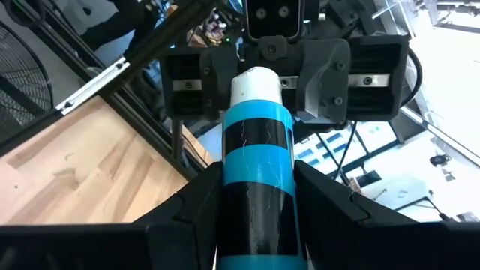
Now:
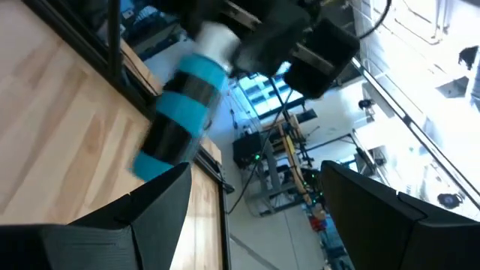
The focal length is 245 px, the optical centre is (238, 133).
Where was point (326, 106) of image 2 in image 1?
[390, 168]
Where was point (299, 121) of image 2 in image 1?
[361, 185]
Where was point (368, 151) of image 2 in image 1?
[457, 216]
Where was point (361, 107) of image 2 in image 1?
[435, 165]
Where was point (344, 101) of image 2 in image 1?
[411, 160]
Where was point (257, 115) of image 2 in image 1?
hidden
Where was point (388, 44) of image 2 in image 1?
[452, 95]
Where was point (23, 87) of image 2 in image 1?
[105, 177]
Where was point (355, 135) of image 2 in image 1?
[432, 197]
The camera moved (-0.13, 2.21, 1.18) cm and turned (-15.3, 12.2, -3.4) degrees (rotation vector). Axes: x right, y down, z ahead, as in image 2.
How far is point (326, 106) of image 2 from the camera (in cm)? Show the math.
Match in image 1: (390, 168)
Lens distortion: small
Corrected for the turn = (390, 168) rotated by (15.3, -12.2, 3.4) degrees = (324, 108)
Parallax in x = 324 - 326 = -2 px, too small to triangulate
Depth ≈ 433.3 cm
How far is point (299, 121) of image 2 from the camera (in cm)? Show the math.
Match in image 1: (361, 185)
Lens distortion: small
Corrected for the turn = (361, 185) rotated by (15.3, -12.2, 3.4) degrees = (298, 122)
Parallax in x = 298 - 299 = -1 px, too small to triangulate
Depth ≈ 436.5 cm
